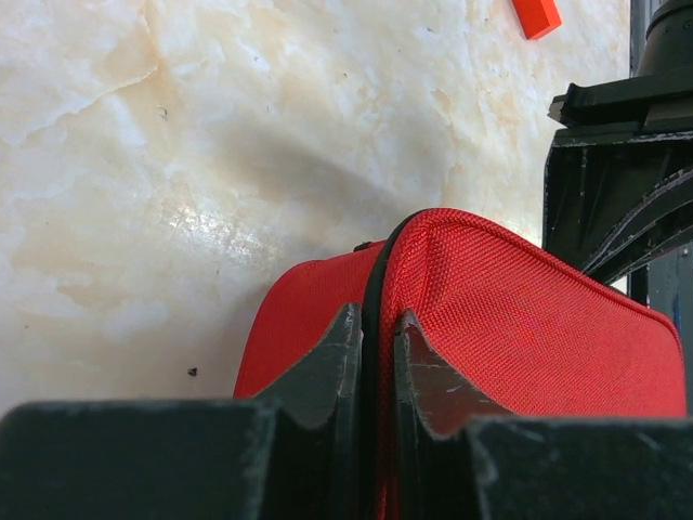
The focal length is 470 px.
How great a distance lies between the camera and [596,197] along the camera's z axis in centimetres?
21.7

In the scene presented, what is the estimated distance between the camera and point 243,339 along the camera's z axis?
0.230 m

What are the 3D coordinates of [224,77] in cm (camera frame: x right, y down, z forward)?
(-6.4, -9.6, 25.1)

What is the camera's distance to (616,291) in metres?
0.223

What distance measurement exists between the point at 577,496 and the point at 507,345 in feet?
0.502

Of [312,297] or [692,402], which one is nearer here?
[312,297]

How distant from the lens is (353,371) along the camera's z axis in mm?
95

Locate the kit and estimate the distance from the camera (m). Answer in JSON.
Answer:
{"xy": [526, 325], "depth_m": 0.181}

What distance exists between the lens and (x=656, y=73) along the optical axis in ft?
0.629

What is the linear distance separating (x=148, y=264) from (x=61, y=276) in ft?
0.109

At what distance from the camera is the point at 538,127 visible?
41.7 cm

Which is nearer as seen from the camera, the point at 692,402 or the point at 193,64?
the point at 193,64

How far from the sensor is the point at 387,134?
0.308 metres

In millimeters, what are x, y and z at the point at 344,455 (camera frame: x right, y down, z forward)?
(0, 31, 75)

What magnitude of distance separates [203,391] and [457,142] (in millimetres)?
248

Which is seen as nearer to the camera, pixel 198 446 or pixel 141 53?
pixel 198 446

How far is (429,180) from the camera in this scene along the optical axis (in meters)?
0.323

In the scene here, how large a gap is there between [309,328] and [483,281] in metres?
0.066
